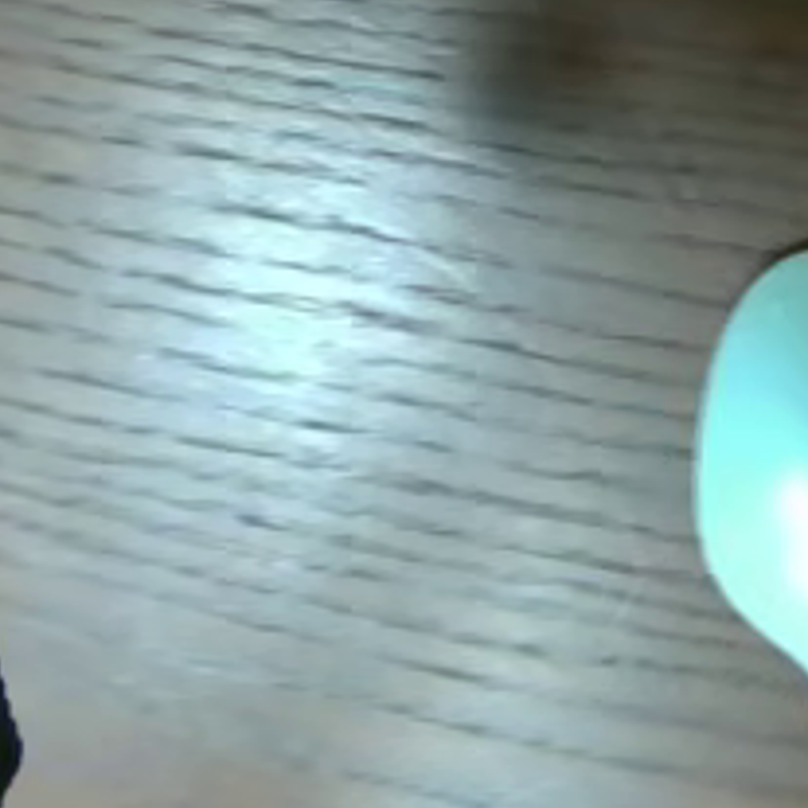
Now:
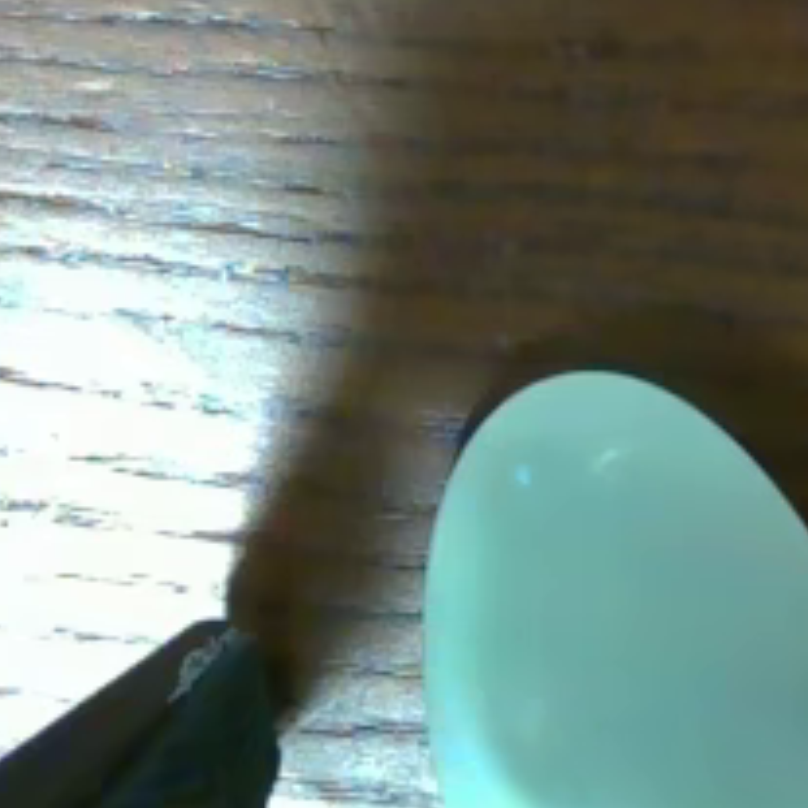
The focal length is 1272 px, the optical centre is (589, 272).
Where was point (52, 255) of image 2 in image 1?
[403, 158]
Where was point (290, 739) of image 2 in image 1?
[533, 478]
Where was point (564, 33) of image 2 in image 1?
[750, 38]
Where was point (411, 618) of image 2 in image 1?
[618, 408]
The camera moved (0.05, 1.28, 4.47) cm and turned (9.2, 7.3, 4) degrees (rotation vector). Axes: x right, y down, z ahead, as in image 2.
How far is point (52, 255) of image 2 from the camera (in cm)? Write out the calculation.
In image 1: (403, 158)
Lens distortion: small
With the camera's turn undone = (403, 158) rotated by (-9.2, -7.3, -4) degrees = (233, 382)
Parallax in x = 233 - 52 = 181 px
Pixels from centre = 233 - 589 = -356 px
Depth = (focal length * move right - pixels from centre * move ahead) / parallax = (1272 * 0.05 - (-356) * 4.47) / 181 = (63.6 - (-1591.32)) / 181 = 1654.92 / 181 = 9.1 cm
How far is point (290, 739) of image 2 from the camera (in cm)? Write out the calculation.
In image 1: (533, 478)
Lens distortion: small
With the camera's turn undone = (533, 478) rotated by (-9.2, -7.3, -4) degrees = (386, 709)
Parallax in x = 386 - 290 = 96 px
Pixels from centre = 386 - 589 = -203 px
Depth = (focal length * move right - pixels from centre * move ahead) / parallax = (1272 * 0.05 - (-203) * 4.47) / 96 = (63.6 - (-907.41)) / 96 = 971.01 / 96 = 10.1 cm
